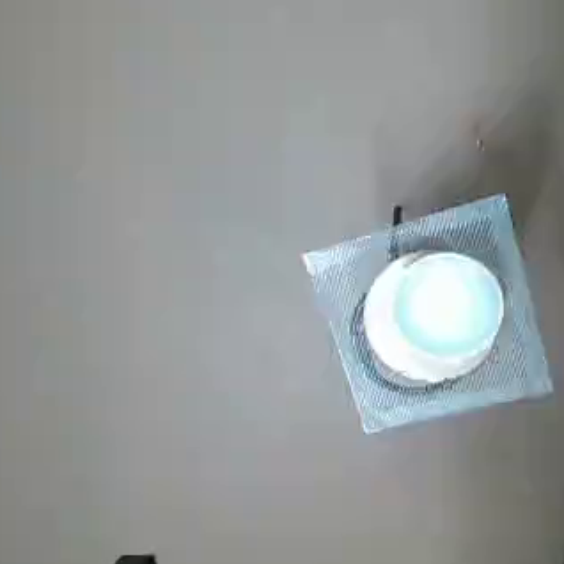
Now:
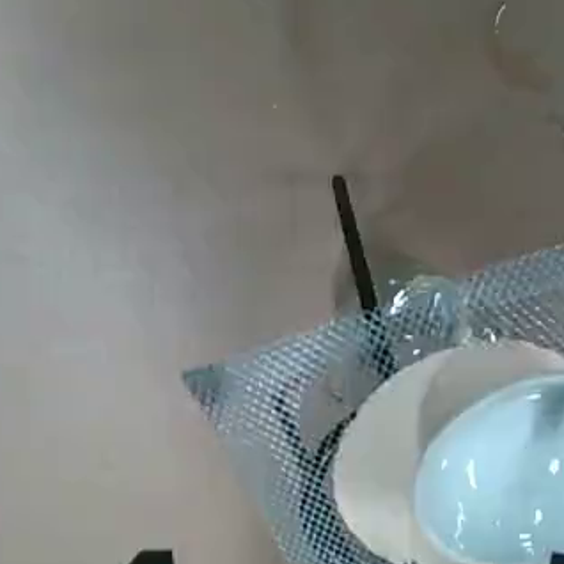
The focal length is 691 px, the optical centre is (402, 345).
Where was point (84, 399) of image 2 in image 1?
[260, 326]
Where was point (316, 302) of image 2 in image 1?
hidden
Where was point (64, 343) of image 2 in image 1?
[254, 292]
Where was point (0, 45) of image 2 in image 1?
[246, 141]
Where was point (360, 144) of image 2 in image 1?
[413, 189]
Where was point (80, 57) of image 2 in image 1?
[280, 146]
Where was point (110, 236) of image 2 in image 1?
[284, 234]
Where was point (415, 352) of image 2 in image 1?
[402, 254]
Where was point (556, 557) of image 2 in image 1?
on the gripper
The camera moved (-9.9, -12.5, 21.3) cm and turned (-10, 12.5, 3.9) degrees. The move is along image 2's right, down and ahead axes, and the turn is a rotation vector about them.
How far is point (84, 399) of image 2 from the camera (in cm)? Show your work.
In image 1: (260, 326)
Lens distortion: small
With the camera's turn undone = (260, 326) rotated by (10, -12.5, -3.9) degrees = (82, 213)
Disparity in y = 213 − 399 = -186 px
Pixels from centre = 213 − 345 = -132 px
Depth = (focal length × move down − pixels from centre × move ahead) ÷ disparity = (691 × (-12.5) − (-132) × 21.3) ÷ (-186) = (-8637.5 − (-2811.6)) ÷ (-186) = -5825.9 ÷ (-186) = 31.3 cm
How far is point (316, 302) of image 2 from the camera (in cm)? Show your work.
In image 1: hidden, so can't triangulate
Estimated depth ≈ 30.9 cm
